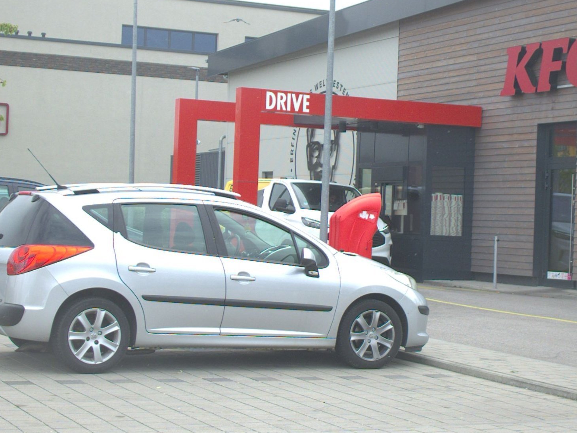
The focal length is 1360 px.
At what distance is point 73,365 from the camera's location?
1066 cm

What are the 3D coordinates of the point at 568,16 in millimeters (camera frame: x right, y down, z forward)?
(5080, -3606, 24764)

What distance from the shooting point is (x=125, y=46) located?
161ft

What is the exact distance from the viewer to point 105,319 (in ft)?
35.0

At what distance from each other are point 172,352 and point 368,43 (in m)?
21.7

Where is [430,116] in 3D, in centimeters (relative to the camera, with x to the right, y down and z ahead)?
(273, -192, 2623)

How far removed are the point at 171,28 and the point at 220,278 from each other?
43364 mm

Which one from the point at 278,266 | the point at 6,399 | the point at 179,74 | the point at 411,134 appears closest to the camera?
the point at 6,399

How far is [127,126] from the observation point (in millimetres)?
49094

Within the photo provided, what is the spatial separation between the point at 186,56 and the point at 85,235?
39.9m

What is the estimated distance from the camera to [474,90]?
27.5 meters

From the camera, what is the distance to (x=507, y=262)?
24877 mm

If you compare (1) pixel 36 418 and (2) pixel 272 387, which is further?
(2) pixel 272 387

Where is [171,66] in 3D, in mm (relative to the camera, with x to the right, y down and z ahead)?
(-4298, -5462, 49760)

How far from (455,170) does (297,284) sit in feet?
56.5

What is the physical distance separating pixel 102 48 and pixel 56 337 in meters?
39.0

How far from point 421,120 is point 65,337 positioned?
1638 cm

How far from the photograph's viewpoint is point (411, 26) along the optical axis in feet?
99.0

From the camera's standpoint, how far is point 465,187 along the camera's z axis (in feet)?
90.8

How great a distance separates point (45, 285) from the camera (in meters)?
10.5

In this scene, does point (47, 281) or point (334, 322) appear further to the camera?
point (334, 322)

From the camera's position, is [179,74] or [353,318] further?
[179,74]

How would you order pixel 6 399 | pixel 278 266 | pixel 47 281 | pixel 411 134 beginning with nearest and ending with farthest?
1. pixel 6 399
2. pixel 47 281
3. pixel 278 266
4. pixel 411 134
